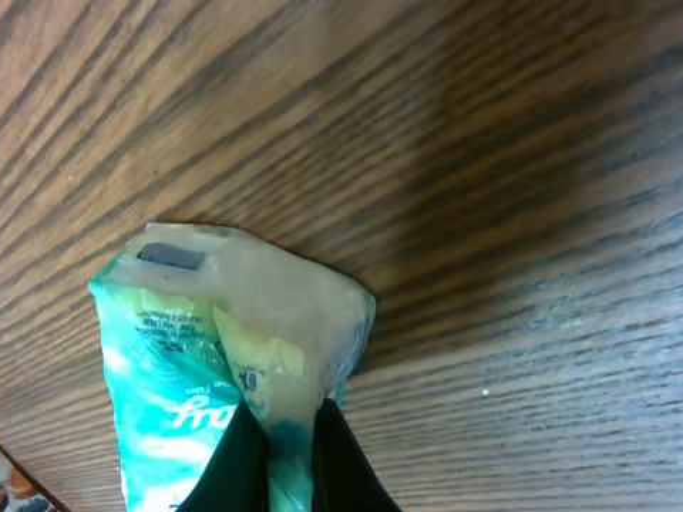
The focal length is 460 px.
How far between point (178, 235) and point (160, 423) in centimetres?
3.8

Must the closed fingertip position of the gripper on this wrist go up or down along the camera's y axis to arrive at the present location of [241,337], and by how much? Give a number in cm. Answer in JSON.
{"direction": "up", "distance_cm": 2.2}

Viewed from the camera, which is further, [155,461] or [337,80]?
[155,461]

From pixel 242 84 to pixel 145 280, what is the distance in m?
0.038

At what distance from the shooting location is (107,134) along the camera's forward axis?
0.294 ft

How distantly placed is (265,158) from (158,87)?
24mm

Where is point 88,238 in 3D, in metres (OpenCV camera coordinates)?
(-0.061, -0.004, 0.107)

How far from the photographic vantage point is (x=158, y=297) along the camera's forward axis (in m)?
0.077

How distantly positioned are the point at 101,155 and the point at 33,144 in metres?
0.019

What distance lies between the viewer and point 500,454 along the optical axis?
0.100 metres

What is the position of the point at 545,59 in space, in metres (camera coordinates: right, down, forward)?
(0.027, -0.026, 0.063)

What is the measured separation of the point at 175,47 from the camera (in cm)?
7.6

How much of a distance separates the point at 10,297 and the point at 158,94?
0.092 meters

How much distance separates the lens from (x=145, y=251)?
0.277 ft

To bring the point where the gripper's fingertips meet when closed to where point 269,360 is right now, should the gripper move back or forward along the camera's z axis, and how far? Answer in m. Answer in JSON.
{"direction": "back", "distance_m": 0.024}

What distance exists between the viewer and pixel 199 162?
0.086m

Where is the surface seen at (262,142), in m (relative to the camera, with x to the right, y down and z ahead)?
(-0.014, -0.020, 0.080)

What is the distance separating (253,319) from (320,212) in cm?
2.3

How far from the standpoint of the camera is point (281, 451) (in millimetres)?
75

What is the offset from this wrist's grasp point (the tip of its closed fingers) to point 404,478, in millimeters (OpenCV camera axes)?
(23, 20, 19)

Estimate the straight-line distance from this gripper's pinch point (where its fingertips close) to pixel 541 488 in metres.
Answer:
0.053

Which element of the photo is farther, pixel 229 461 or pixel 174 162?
pixel 174 162

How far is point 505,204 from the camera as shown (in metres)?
0.074

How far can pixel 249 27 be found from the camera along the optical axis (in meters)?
0.071

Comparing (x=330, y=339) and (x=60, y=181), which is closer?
(x=330, y=339)
